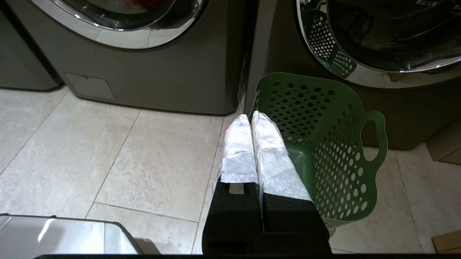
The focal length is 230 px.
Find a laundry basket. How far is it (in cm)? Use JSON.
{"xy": [311, 105], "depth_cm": 70.6}
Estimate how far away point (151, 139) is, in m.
0.862
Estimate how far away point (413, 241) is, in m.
0.685
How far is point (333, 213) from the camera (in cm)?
59.5
